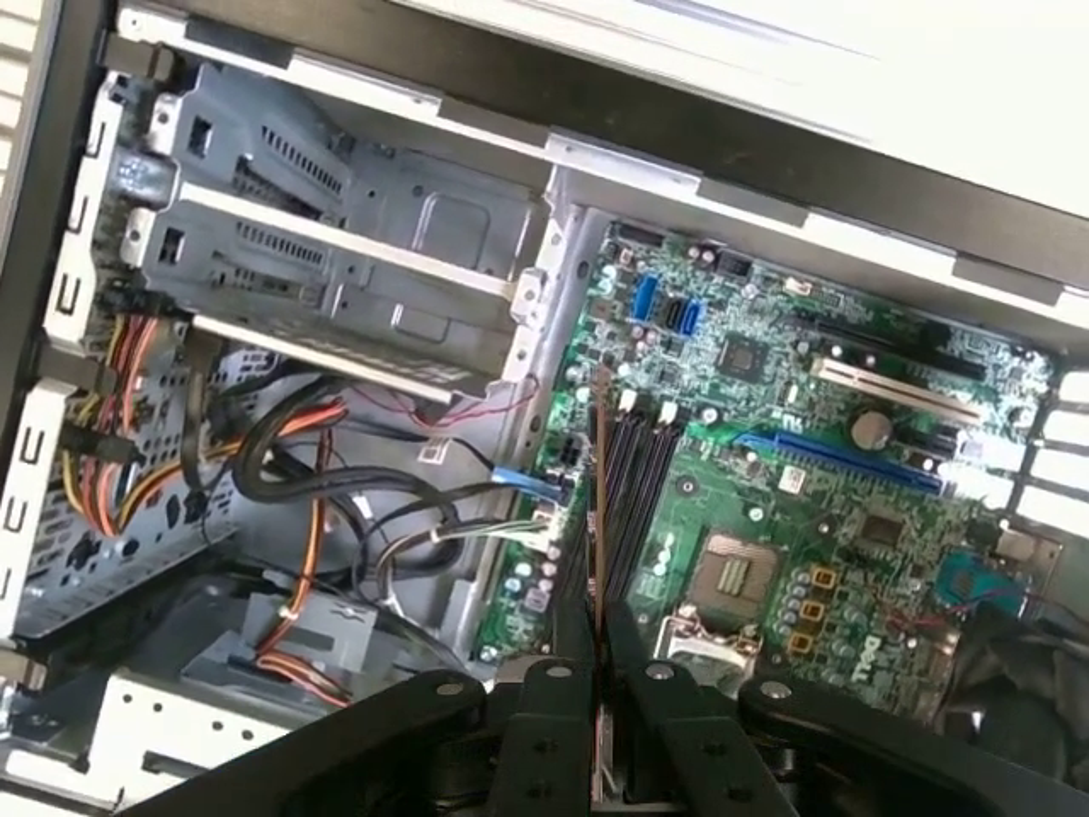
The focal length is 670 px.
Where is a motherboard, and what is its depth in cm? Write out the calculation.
Location: (814, 446)
Endpoints: (545, 437), (990, 554)
Apparent span = sqrt((990 - 545)^2 + (554 - 437)^2) = 460 px
Real span: about 23.2 cm
Depth = focal length * real span / apparent span = 670 * 23.2 / 460 = 33.8 cm
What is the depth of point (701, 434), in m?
0.348
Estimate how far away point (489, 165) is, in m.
0.325
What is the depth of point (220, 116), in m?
0.217
